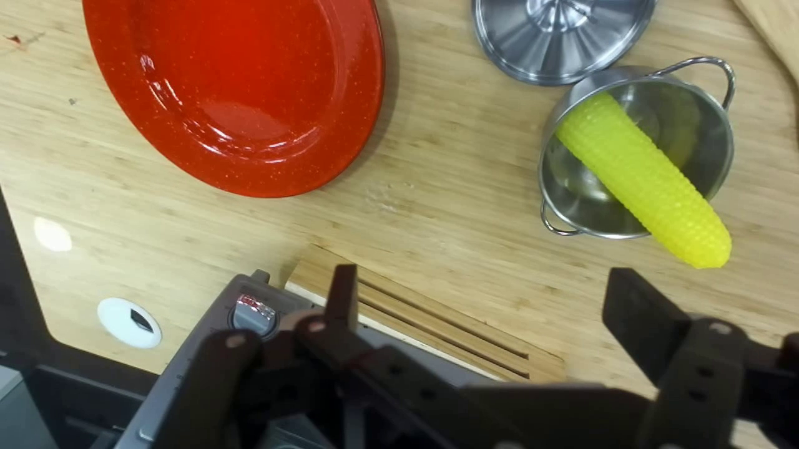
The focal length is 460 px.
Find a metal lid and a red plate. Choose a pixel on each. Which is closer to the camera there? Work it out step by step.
Metal lid: at (550, 39), depth: about 32.3 cm
Red plate: at (245, 77), depth: about 39.4 cm
Depths: 32.3 < 39.4
Closer: metal lid
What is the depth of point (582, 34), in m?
0.32
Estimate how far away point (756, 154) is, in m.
0.34
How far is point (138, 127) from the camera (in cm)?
42.9
